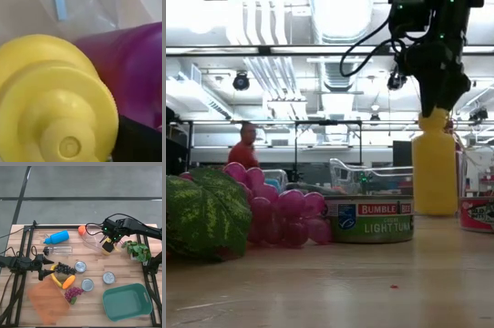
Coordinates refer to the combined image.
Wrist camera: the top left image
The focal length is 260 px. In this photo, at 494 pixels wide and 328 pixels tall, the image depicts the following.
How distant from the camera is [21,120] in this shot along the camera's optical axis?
86mm

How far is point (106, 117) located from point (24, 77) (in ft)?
0.104

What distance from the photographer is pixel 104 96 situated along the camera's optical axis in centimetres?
9.3

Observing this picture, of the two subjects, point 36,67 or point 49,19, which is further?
point 49,19

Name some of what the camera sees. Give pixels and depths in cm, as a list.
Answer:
- yellow bottle (46, 120): 8.5 cm

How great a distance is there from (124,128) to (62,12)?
0.201m

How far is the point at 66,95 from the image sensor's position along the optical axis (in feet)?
0.290

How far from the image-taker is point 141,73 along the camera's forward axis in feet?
0.470

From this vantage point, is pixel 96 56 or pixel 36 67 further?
pixel 96 56

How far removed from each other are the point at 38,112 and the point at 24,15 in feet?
0.657

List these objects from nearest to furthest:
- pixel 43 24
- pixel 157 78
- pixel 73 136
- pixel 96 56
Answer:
1. pixel 73 136
2. pixel 157 78
3. pixel 96 56
4. pixel 43 24

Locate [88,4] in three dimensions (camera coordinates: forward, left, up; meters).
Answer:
(0.284, -0.006, 0.080)

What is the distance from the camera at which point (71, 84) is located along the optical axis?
0.090m

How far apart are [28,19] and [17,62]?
0.580 feet

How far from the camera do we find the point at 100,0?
11.32 inches

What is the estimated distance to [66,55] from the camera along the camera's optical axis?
108mm

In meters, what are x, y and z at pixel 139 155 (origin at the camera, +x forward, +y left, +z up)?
(0.092, -0.018, -0.024)

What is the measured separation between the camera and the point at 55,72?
0.288ft
